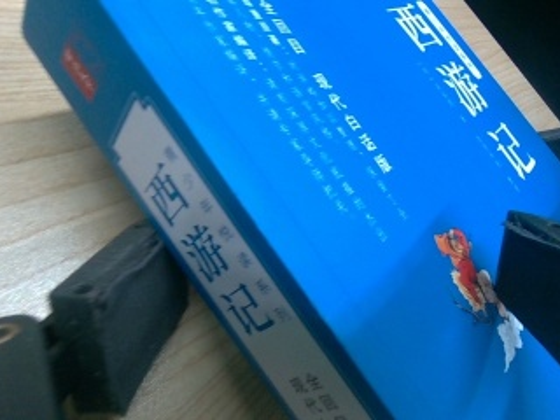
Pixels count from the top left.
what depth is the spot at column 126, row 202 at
Roughly 10.9 cm from the viewpoint.

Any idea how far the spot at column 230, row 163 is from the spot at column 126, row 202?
roughly 5.7 cm

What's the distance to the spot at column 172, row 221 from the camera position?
7.4 cm.

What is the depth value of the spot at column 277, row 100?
Its depth is about 7.8 cm.

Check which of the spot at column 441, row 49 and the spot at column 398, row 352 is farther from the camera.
Probably the spot at column 441, row 49.

